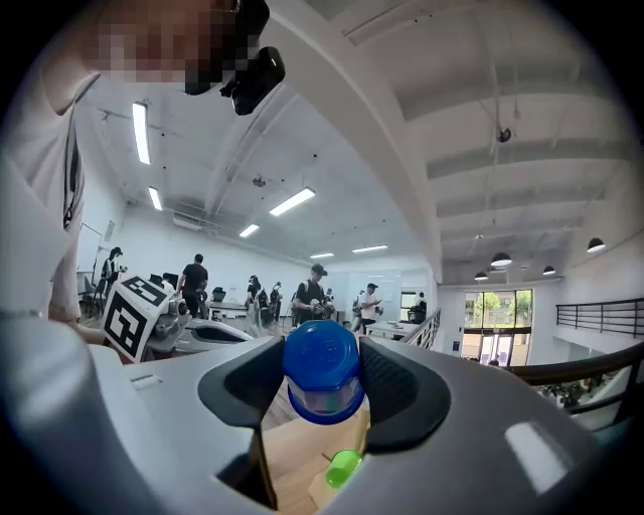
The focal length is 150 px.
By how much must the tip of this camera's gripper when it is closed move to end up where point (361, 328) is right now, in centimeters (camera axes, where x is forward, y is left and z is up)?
(316.5, -91.4, -145.0)

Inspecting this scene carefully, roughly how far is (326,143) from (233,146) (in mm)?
1581

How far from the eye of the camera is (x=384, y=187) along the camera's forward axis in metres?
1.095

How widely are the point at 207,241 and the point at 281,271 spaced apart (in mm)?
3077

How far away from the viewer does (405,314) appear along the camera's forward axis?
4728mm

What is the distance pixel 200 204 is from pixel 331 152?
4.130m

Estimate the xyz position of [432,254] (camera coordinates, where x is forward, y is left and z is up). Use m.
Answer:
(2.582, -2.133, 0.149)

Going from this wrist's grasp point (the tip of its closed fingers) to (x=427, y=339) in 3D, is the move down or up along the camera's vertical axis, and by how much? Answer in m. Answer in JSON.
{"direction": "down", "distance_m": 1.200}

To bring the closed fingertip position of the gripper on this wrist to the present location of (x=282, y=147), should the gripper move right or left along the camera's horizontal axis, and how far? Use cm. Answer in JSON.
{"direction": "left", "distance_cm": 69.0}

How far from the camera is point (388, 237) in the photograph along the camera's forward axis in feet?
17.441

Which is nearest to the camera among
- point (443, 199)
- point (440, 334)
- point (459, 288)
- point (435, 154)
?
point (435, 154)

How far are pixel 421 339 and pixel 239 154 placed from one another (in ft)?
13.000

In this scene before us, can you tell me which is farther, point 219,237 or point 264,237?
point 264,237

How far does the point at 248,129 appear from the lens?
1689mm

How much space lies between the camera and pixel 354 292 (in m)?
5.654

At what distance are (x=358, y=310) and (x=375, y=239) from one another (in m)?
3.139

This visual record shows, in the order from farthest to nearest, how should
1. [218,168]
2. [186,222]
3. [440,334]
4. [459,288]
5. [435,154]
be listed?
[459,288]
[440,334]
[186,222]
[218,168]
[435,154]

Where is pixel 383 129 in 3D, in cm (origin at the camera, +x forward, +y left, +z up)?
(63.9, -33.6, 72.7)

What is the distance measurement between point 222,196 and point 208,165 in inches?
42.06

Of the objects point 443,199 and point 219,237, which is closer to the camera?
point 443,199

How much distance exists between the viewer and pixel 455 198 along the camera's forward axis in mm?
2837

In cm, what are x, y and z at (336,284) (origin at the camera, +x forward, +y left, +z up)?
(613.4, -59.2, -87.6)

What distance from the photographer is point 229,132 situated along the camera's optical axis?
174.2cm

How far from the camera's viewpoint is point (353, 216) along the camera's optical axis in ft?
14.606

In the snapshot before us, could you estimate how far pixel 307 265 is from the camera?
6.853 metres

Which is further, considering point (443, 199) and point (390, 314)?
point (390, 314)

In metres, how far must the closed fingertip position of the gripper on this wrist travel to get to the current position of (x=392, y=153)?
1.088
